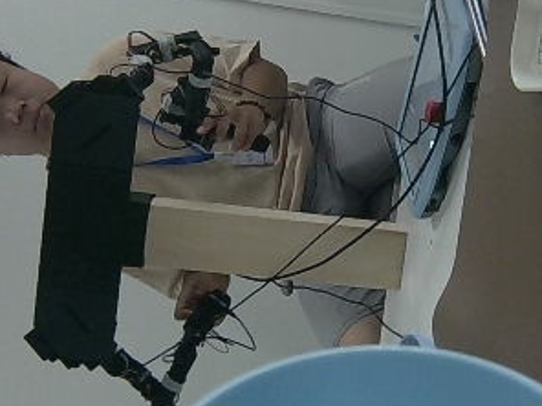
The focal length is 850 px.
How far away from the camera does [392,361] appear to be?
205 millimetres

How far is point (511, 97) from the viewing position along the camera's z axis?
0.601 meters

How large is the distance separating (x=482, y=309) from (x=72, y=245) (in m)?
0.795

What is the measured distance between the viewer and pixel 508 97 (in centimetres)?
60.9

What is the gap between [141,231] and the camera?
1.283 m

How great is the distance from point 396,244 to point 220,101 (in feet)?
1.600

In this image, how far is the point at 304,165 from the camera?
1.681 m

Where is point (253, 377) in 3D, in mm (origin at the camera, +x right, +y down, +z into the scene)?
(-4, 42, 206)

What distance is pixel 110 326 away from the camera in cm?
130.0

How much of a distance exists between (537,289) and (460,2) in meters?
0.609

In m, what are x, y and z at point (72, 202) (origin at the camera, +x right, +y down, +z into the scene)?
(-0.290, -0.002, 1.265)

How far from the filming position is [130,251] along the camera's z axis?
1.285m

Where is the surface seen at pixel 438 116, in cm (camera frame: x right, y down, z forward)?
(20.6, -10.7, 103.7)

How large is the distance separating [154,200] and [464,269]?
74.1cm

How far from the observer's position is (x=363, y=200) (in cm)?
164.5

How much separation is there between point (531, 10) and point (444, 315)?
0.853ft

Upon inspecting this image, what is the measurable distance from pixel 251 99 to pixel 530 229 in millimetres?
1170

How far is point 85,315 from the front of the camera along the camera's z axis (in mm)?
1293
